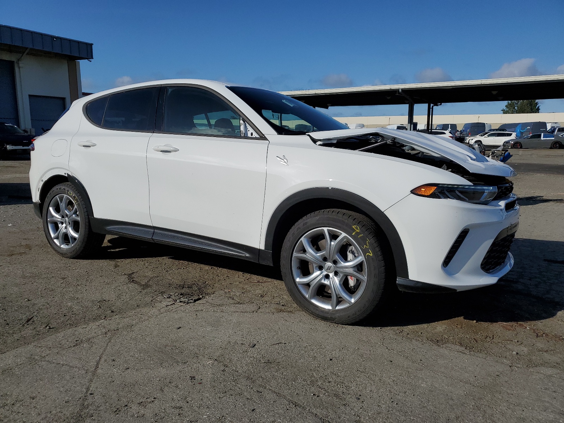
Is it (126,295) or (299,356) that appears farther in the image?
(126,295)

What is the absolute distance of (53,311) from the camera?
326cm

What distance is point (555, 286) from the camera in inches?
155

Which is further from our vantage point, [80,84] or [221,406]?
[80,84]

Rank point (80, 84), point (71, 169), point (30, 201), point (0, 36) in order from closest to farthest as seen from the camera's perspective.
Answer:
point (71, 169) < point (30, 201) < point (0, 36) < point (80, 84)

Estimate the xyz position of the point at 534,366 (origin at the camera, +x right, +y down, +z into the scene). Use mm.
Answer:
(1471, 901, 2598)

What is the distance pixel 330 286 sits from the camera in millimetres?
3066

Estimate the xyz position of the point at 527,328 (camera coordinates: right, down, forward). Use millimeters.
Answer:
(1712, 813, 3119)

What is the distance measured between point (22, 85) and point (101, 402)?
29.5m

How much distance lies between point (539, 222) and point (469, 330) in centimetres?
470

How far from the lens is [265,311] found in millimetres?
3330

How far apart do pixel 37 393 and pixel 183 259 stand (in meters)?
2.48

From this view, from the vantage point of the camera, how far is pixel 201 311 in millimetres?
3303

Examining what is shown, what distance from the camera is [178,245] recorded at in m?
3.79

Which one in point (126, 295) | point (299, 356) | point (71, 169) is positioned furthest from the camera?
point (71, 169)

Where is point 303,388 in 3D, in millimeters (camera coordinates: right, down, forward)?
(112, 919, 2314)

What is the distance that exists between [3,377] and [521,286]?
3.90m

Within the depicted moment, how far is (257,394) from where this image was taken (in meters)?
2.25

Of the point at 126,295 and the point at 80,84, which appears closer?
the point at 126,295

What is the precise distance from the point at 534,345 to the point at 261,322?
179 cm

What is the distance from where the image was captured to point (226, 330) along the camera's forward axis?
299 centimetres

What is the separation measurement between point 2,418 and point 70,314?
4.02 feet

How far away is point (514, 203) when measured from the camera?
3.22m
